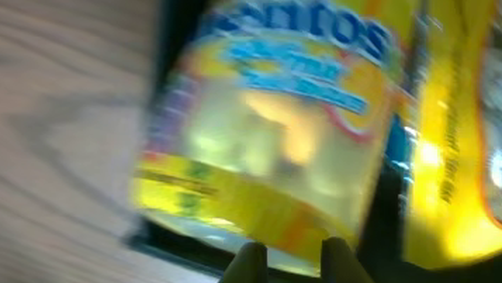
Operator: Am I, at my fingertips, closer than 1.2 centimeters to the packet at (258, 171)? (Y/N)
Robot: N
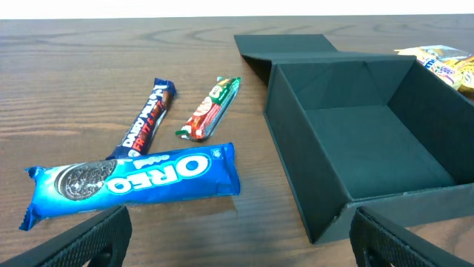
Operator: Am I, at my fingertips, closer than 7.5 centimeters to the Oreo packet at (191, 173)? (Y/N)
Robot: N
